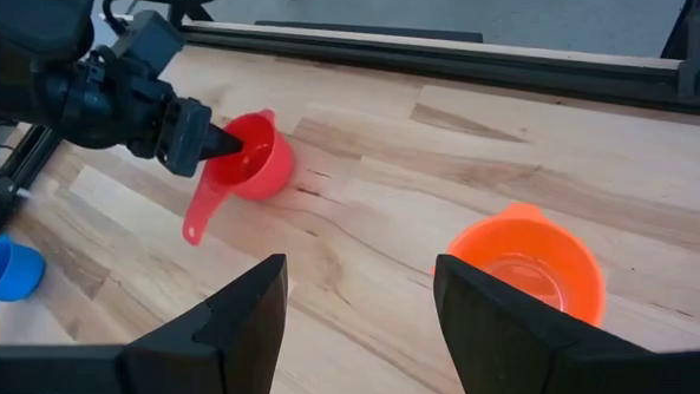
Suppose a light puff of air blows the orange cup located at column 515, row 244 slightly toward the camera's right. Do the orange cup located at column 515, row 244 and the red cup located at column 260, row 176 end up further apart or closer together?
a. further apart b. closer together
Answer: a
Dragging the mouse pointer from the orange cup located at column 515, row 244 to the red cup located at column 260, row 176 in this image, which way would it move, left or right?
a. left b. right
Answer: a
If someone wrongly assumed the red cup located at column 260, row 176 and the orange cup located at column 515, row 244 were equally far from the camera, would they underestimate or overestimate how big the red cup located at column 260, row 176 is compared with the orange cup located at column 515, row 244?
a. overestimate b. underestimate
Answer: b
